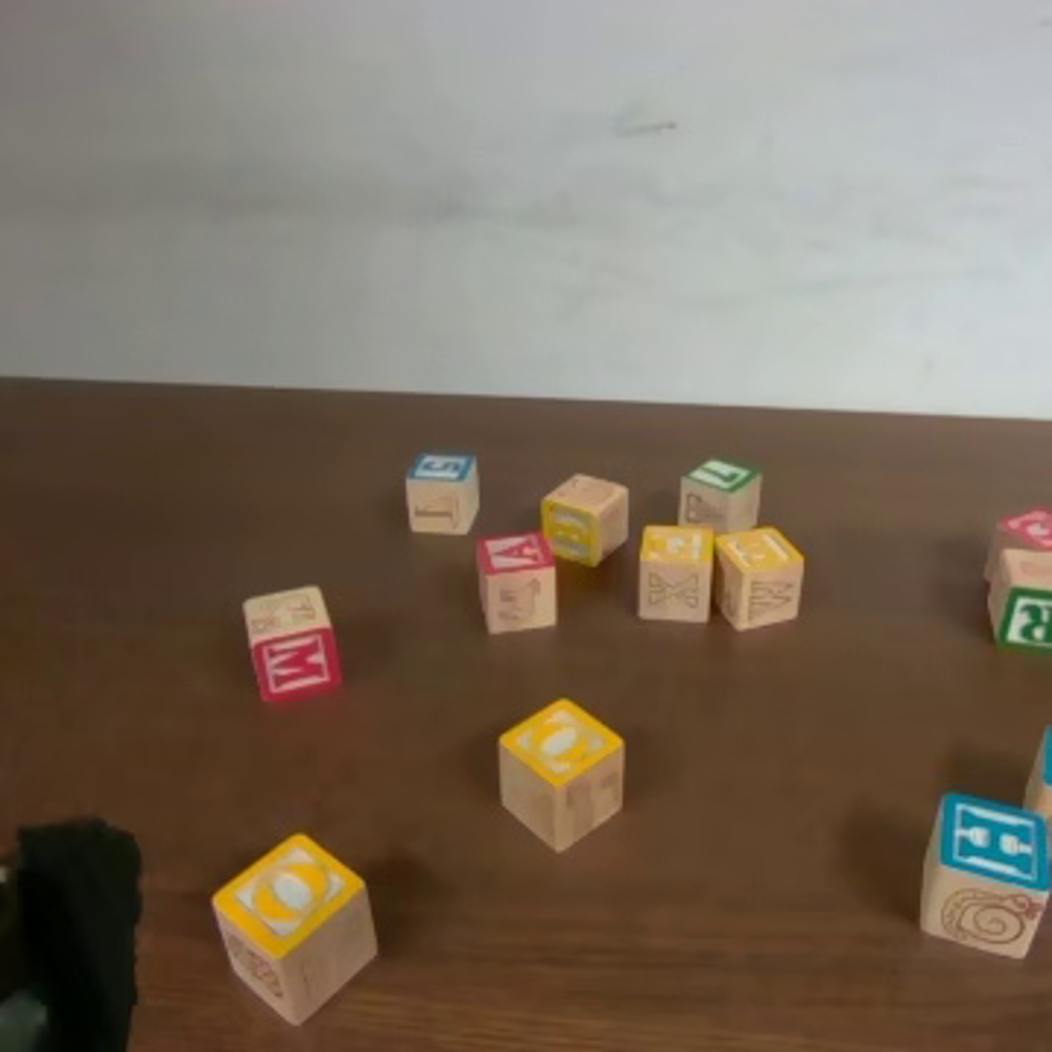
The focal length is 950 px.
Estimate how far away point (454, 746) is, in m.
0.352
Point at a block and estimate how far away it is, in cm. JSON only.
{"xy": [293, 919], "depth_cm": 25.1}
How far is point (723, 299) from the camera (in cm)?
59.5
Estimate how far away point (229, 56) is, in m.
0.552
